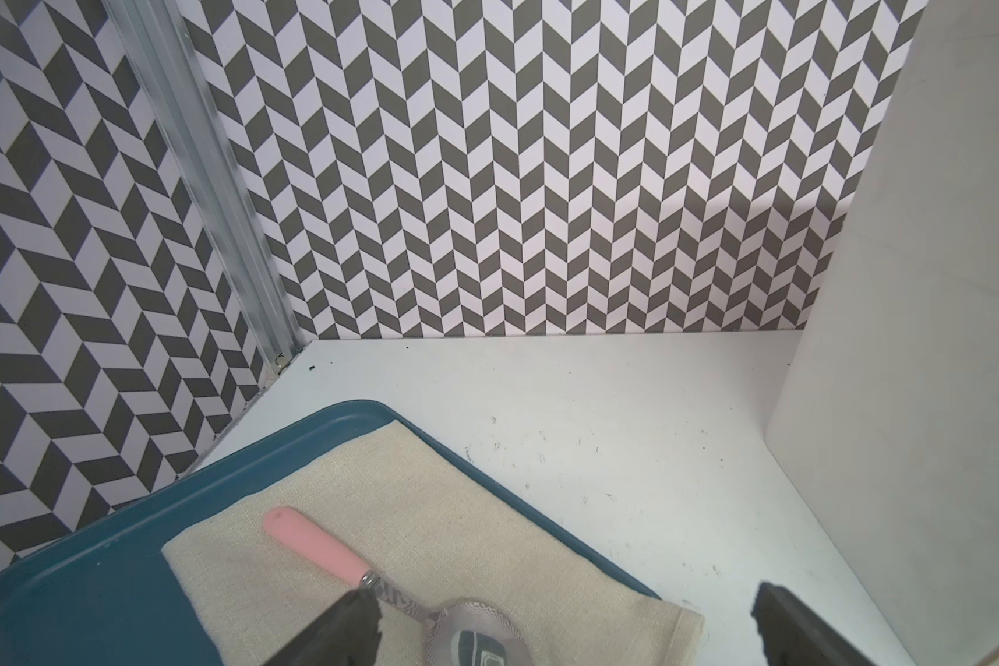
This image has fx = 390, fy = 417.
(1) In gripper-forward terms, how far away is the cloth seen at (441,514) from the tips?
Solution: 12.2 centimetres from the fingertips.
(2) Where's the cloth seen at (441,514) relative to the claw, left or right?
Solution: Left, no doubt.
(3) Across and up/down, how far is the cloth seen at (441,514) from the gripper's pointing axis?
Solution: It's 6.9 centimetres left and 9.8 centimetres down in the gripper's frame.
